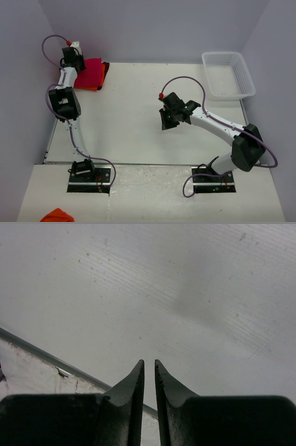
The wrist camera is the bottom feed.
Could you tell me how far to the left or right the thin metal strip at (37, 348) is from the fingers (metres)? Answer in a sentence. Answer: The arm's lateral step to align the jaws with the thin metal strip at (37, 348) is 0.198 metres to the left.
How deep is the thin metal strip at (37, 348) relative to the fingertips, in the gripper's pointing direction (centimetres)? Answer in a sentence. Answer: Counting only the direction the gripper points, the thin metal strip at (37, 348) is ahead of the jaw tips by 10.3 centimetres.
